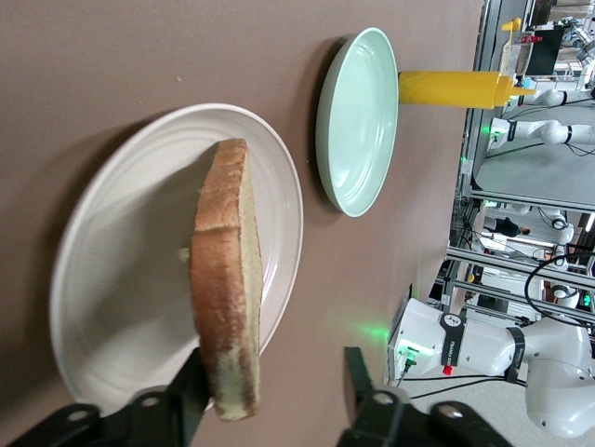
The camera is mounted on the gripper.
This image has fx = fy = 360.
**Please tell me the depth of point (22, 423) as seen from the camera. Round it.**
0.17 m

**Find the distance between point (134, 366) and the camera. Round it.**
0.20 m

**Order point (522, 372) and point (314, 305) by distance to the camera: which is closest?**
Point (314, 305)

